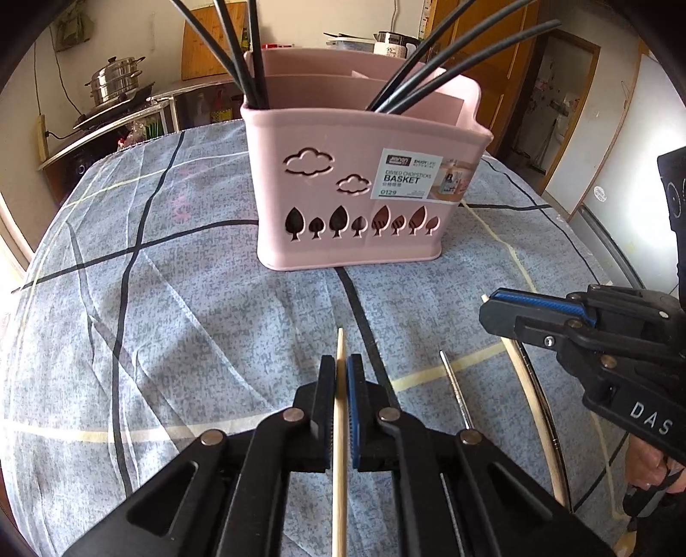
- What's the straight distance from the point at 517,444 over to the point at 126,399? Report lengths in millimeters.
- 239 mm
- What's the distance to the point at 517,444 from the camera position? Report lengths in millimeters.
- 118 mm
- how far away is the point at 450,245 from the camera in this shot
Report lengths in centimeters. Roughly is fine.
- 21 cm
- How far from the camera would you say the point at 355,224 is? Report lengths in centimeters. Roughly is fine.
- 17 cm
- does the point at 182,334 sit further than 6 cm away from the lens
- yes
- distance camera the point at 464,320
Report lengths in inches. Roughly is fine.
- 7 in
